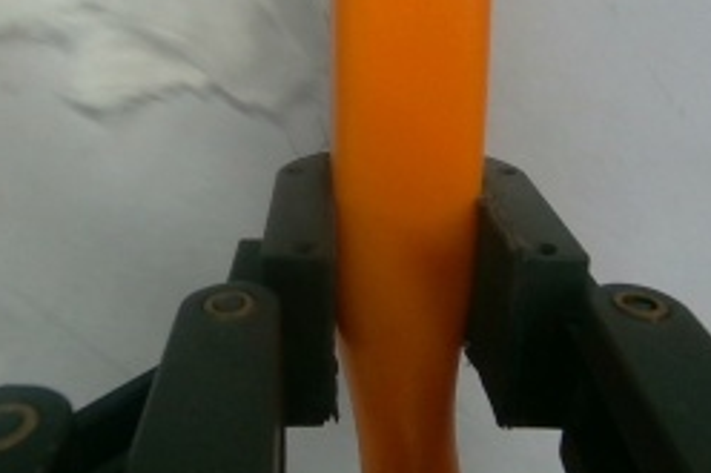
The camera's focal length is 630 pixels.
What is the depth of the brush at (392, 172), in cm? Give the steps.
Actual size ≈ 2.1 cm
Endpoints: (333, 172), (483, 172)
Size in the image = 483 − 333 = 150 px
Depth = focal length × actual size / size in the image = 630 × 2.1 / 150 = 8.8 cm
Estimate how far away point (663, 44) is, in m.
0.179
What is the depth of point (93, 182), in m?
0.176
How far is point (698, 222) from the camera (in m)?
0.173
